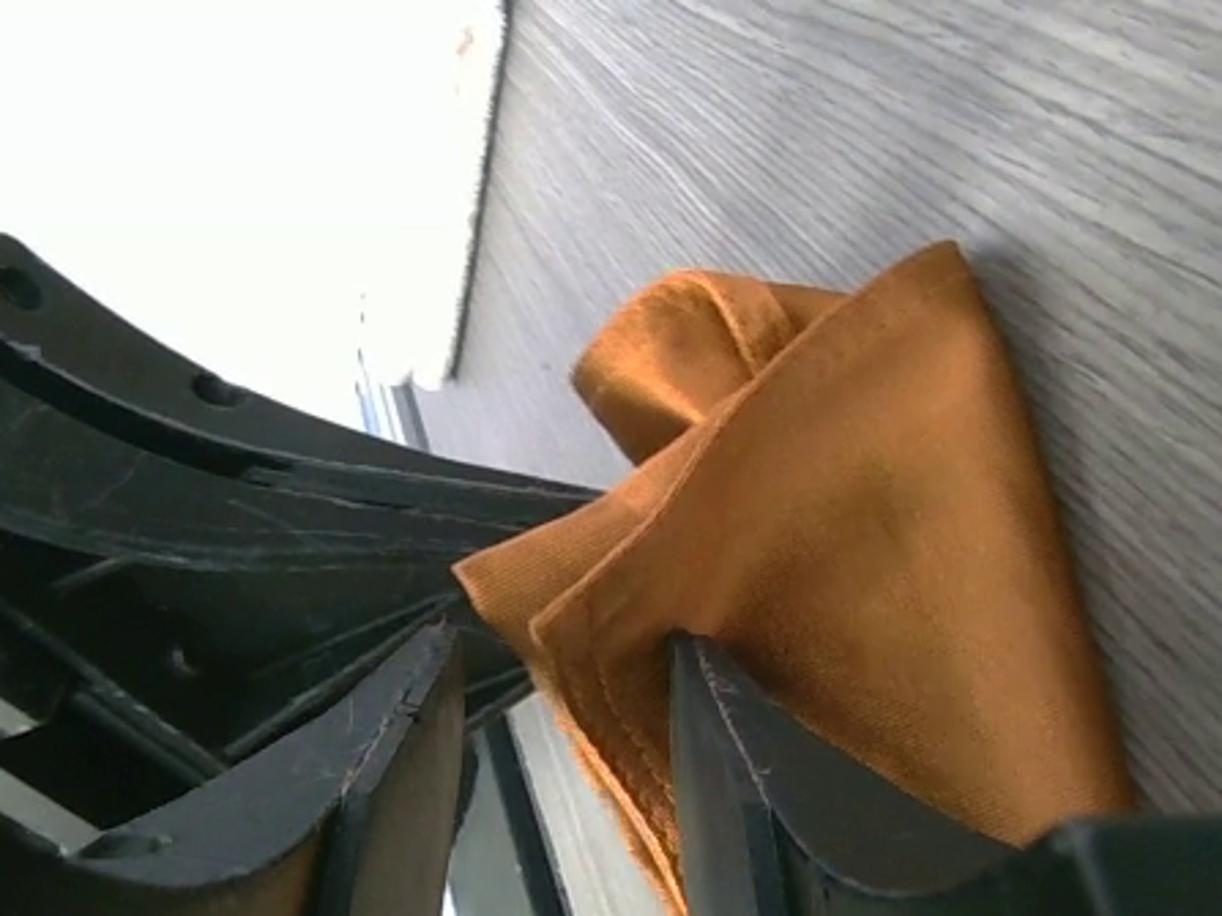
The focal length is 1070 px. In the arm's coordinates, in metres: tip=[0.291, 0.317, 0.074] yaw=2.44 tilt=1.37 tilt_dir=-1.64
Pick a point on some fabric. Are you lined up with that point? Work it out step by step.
Fabric: pixel (835, 509)
Spot straight below the gripper: (922, 644)
Offset right in the picture: about 0.016 m (as if seen from straight overhead; perspective puts the point's pixel left of the landing spot)
Offset up in the picture: about 0.020 m
Picture right, in the arm's axes = (cos(yaw), sin(yaw)) = (cos(2.44), sin(2.44)) = (-0.764, 0.645)
Picture up, in the arm's axes = (-sin(yaw), cos(yaw)) = (-0.645, -0.764)
Move = offset right * picture right + offset up * picture up = 0.016 * (-0.764, 0.645) + 0.020 * (-0.645, -0.764) = (-0.025, -0.005) m
Goal = tip + move = (0.291, 0.317) + (-0.025, -0.005) = (0.266, 0.312) m
Length of the move = sqrt((-0.025)^2 + (-0.005)^2) = 0.025 m
Lined up (within 0.02 m)? 0.025 >= 0.02, so no
